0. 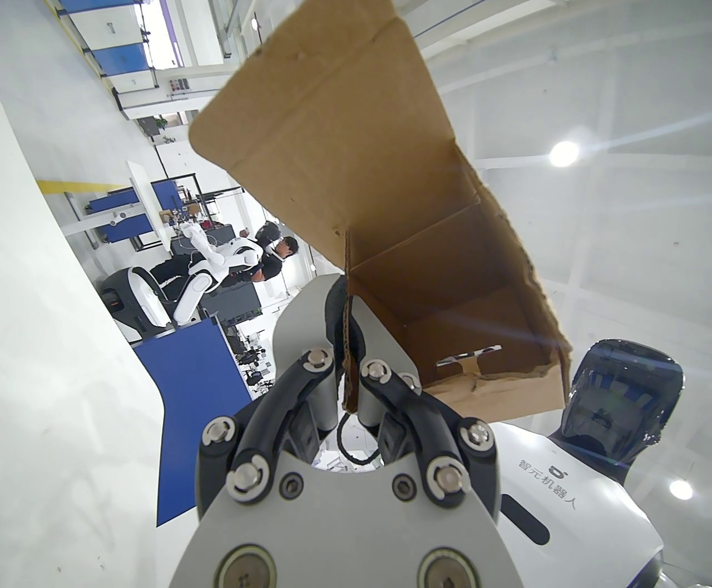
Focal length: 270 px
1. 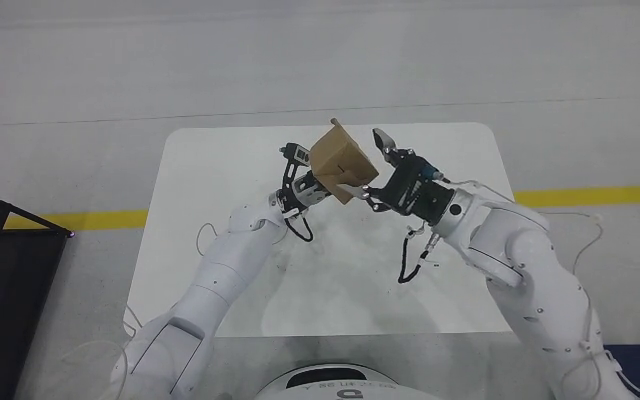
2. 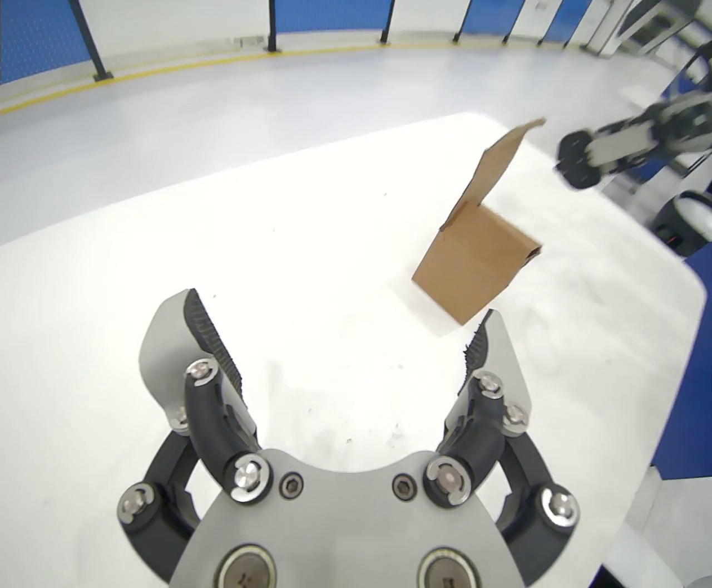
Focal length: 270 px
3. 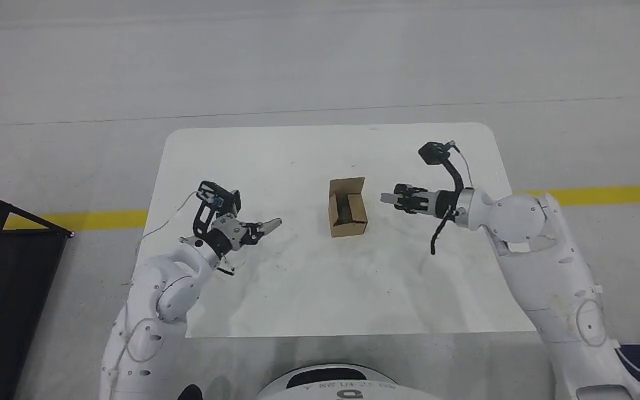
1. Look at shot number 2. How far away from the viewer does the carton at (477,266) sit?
0.25 m
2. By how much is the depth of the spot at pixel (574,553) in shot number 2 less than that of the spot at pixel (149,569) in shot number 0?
0.07 m
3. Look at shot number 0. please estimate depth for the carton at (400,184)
0.11 m
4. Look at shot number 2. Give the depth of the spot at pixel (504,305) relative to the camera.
0.32 m
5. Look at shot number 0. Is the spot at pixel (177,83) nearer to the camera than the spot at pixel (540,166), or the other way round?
the spot at pixel (540,166)
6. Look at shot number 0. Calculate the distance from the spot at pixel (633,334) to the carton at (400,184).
5.23 m
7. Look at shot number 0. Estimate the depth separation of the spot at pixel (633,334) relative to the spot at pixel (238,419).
3.36 m
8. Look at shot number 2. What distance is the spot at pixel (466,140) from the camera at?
0.52 m
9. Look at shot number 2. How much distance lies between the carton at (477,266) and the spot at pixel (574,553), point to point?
0.26 m
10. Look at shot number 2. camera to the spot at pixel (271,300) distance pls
0.28 m
